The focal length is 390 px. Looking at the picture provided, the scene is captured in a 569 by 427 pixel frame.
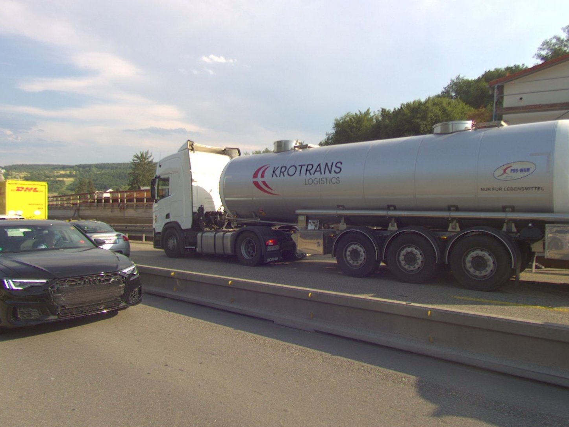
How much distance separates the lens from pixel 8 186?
26535 millimetres

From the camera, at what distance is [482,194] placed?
7608mm

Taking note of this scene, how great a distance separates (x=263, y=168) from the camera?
11144 millimetres

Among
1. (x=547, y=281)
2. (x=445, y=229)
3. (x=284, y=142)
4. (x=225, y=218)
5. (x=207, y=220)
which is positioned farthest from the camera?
(x=207, y=220)

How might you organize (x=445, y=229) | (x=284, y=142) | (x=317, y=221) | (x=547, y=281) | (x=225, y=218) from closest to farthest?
(x=547, y=281) → (x=445, y=229) → (x=317, y=221) → (x=284, y=142) → (x=225, y=218)

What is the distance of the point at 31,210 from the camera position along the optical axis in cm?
2760

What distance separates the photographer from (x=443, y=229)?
9.54 metres

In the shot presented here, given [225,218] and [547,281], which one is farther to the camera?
[225,218]

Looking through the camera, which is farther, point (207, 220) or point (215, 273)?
point (207, 220)

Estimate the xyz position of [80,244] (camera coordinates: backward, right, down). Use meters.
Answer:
(-6.82, -3.60, 0.53)

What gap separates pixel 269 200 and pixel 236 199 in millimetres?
1242

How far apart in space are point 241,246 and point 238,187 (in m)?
1.71

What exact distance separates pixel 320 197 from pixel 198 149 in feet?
20.5

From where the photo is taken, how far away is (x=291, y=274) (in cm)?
965

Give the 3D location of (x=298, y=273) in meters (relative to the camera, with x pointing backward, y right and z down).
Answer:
(-9.70, 0.33, 1.45)

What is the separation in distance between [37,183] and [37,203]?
139 centimetres

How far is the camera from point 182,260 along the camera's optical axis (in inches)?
511

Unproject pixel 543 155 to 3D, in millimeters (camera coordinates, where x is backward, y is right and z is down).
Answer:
(-6951, 4484, -990)

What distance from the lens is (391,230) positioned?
34.1 ft

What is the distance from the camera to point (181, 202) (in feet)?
43.0

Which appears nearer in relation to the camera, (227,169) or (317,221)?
(317,221)

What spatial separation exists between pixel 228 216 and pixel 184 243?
1763mm

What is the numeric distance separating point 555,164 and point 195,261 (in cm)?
988
